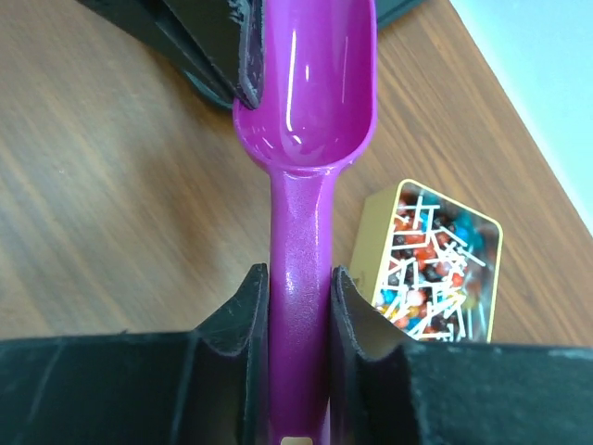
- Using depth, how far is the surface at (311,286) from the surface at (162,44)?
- The distance from the surface at (311,286) to the surface at (162,44) is 0.091 m.
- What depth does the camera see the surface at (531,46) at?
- Along the camera's viewing axis, the surface at (531,46) is 0.396 m out.
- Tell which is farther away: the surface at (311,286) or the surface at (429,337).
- Between the surface at (311,286) and the surface at (429,337), the object deeper in the scene is the surface at (429,337).
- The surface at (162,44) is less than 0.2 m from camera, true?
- Yep
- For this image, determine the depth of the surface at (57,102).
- In camera coordinates, the surface at (57,102) has a depth of 0.251 m.
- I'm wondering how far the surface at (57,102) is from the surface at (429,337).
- A straight line from the surface at (429,337) to the surface at (57,102) would be 0.338 m long.
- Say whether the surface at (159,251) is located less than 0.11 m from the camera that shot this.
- Nope
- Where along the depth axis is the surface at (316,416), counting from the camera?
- Along the camera's viewing axis, the surface at (316,416) is 0.120 m out.
